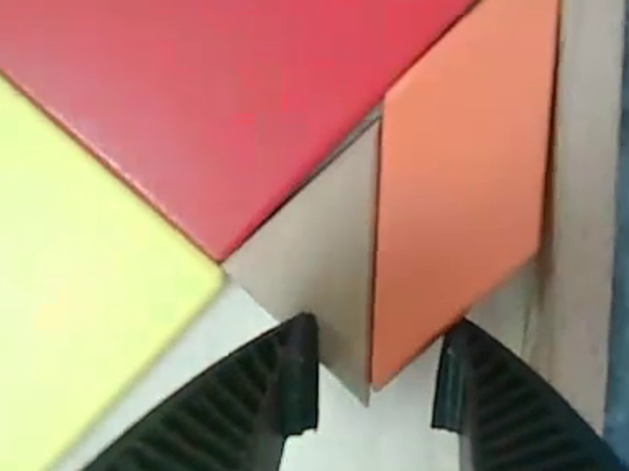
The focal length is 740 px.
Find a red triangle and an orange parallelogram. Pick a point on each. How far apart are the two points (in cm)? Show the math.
Red triangle: pixel (212, 45), depth ≈ 12.8 cm
Orange parallelogram: pixel (467, 160), depth ≈ 12.7 cm
Difference across the image ≈ 4.8 cm
Depth difference = 12.8 − 12.7 = 0.1 cm
Distance = √(difference across the image² + depth difference²) = √(4.8² + 0.1²) = 4.8 cm
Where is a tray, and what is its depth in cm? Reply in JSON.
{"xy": [598, 160], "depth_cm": 12.9}
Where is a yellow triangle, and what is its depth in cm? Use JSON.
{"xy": [15, 225], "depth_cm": 13.9}
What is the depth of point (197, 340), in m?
0.145
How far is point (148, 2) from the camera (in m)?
0.127
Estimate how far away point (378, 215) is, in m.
0.129
